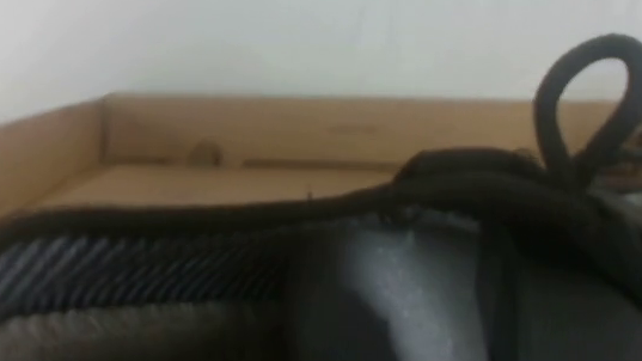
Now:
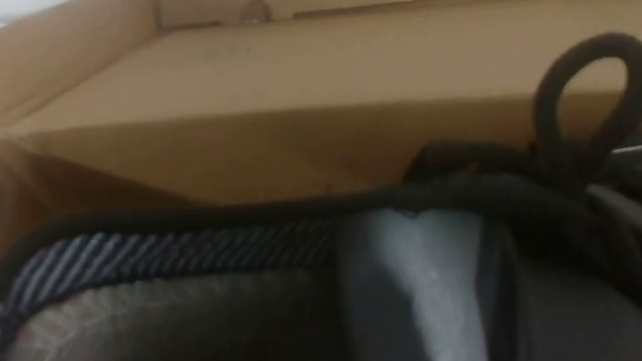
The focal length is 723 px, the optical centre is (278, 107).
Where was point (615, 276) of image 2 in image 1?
on the gripper
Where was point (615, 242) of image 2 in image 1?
on the gripper
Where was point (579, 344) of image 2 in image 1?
on the gripper
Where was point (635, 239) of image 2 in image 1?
on the gripper
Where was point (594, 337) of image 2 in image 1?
on the gripper
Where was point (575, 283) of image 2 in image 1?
on the gripper
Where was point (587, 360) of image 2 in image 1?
on the gripper
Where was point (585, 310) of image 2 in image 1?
on the gripper
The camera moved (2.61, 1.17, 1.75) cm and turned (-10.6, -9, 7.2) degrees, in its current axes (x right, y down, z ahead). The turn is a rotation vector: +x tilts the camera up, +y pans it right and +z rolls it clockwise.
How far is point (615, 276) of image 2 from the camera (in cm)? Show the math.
In image 1: it moves with the camera, so can't triangulate
Depth ≈ 9.1 cm
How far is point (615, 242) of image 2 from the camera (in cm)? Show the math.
In image 1: it moves with the camera, so can't triangulate
Depth ≈ 9.6 cm
